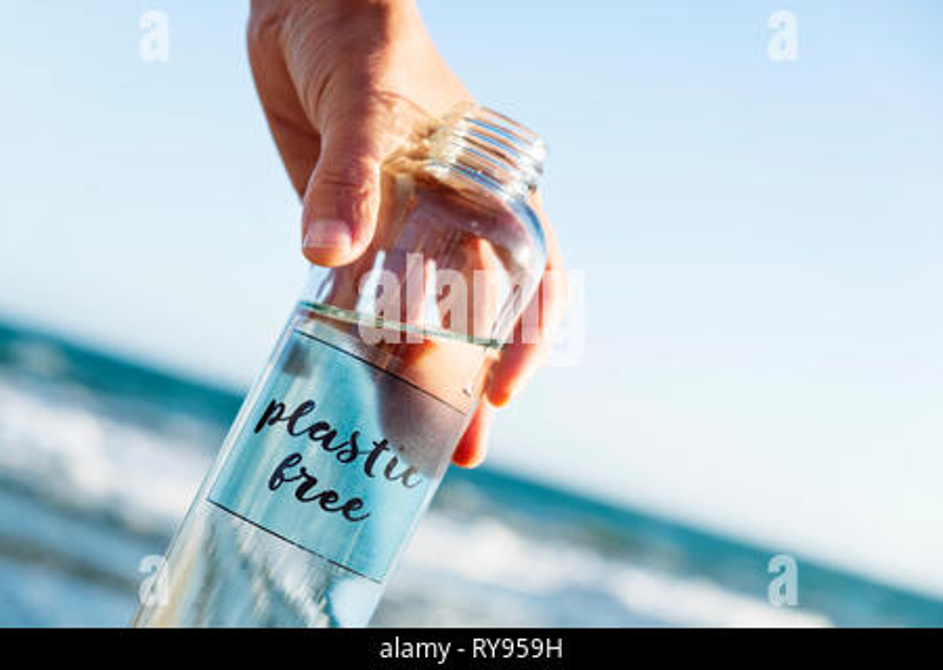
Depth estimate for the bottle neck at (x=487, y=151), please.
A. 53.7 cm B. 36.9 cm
A. 53.7 cm
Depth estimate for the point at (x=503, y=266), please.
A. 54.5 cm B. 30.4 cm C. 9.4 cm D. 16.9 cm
A. 54.5 cm
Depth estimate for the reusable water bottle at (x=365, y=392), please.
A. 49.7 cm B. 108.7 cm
A. 49.7 cm
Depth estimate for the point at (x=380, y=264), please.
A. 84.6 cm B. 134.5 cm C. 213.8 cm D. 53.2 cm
D. 53.2 cm
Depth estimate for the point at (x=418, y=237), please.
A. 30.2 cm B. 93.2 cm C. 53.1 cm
C. 53.1 cm
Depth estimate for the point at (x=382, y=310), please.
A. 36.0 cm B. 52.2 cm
B. 52.2 cm
